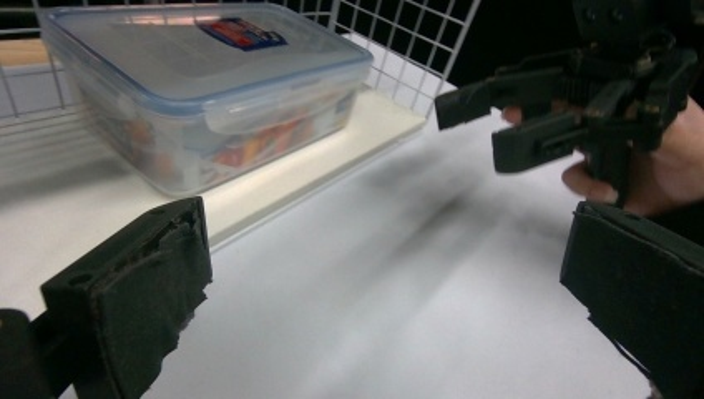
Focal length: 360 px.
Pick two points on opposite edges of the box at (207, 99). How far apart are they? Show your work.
Physical size ~ 19.0 cm
Endpoints: (82, 102), (354, 96)
Apparent size = sqrt((354 - 82)**2 + (102 - 96)**2) = 272 px
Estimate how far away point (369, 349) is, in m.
0.193
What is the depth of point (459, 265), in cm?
25.9
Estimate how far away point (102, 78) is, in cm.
18.4
